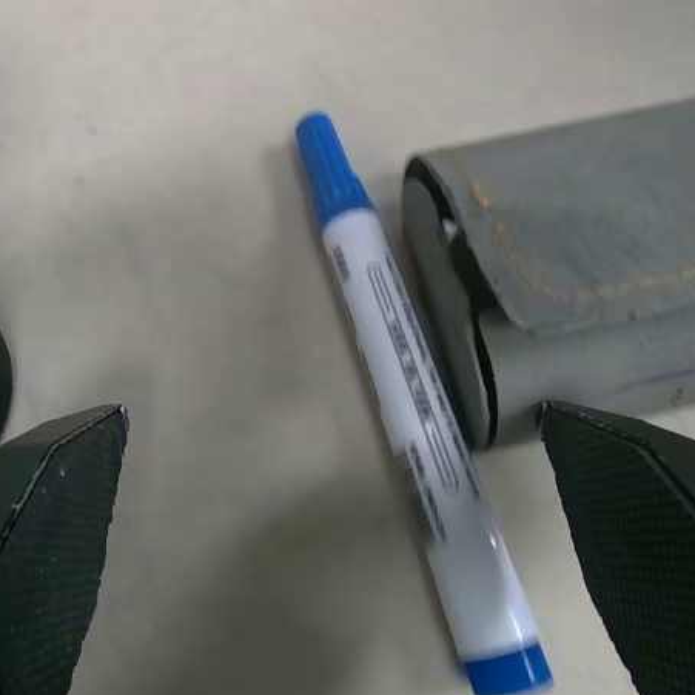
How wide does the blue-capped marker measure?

about 1.3 centimetres

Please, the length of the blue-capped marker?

about 12.9 centimetres

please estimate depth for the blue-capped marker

about 11.3 centimetres

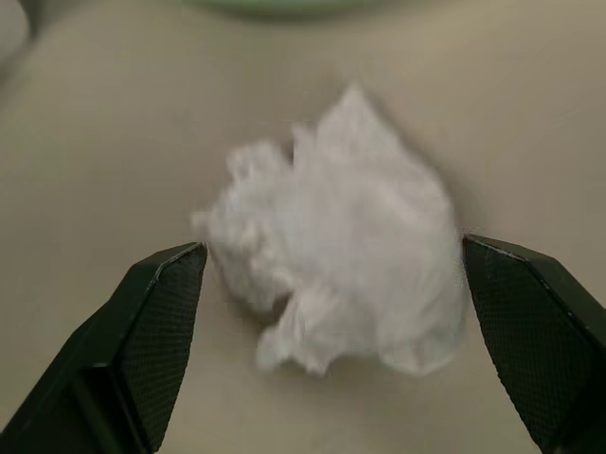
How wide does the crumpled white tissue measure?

about 6.6 centimetres

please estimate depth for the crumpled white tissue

about 9.9 centimetres

